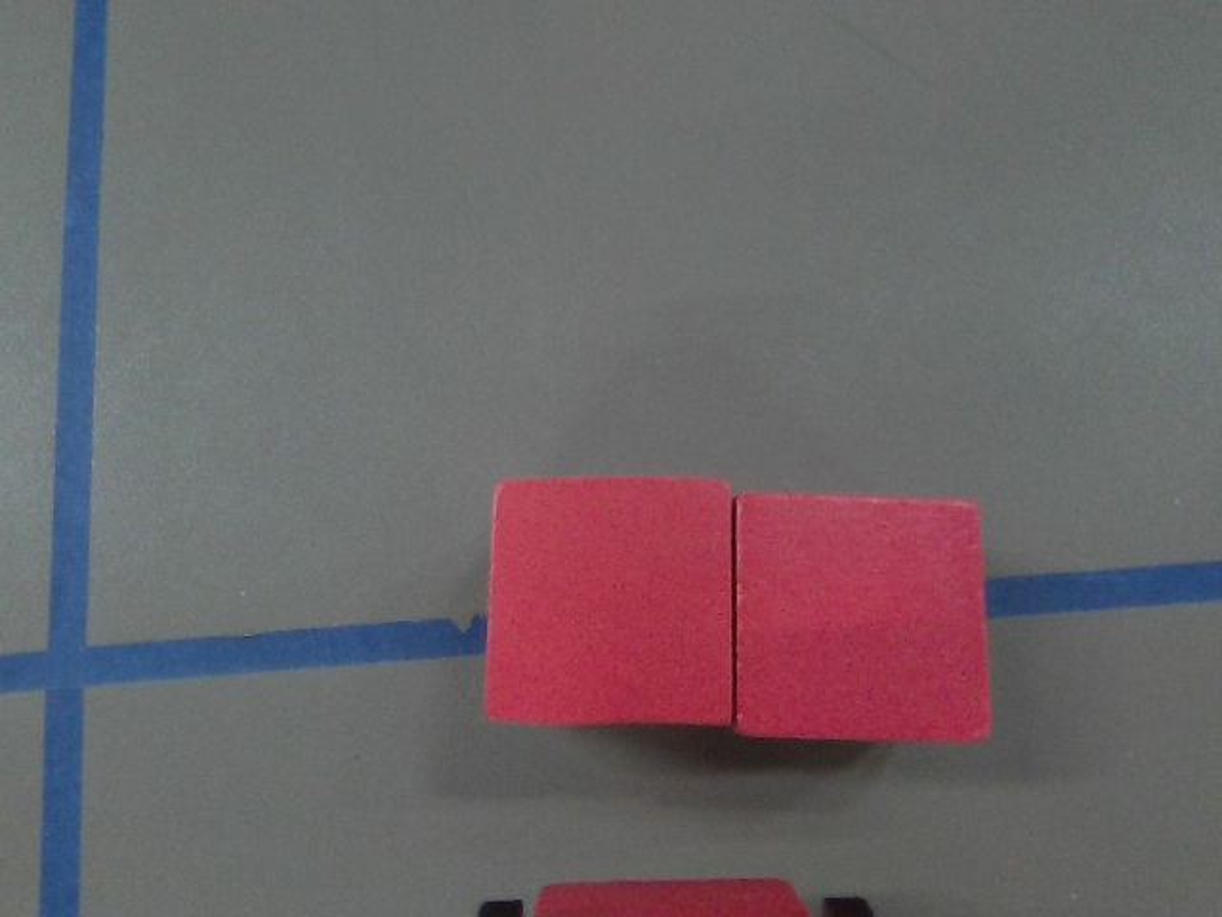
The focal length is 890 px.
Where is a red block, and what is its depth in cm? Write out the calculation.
Pixel: (860, 640)
Edge pixels: (737, 617), (984, 617)
Size in pixels = 984 − 737 = 247 px
Actual size ≈ 5.0 cm
Depth = focal length × actual size / size in pixels = 890 × 5.0 / 247 = 18.0 cm
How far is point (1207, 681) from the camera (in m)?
0.22
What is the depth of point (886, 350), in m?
0.24
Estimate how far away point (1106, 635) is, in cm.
22.6
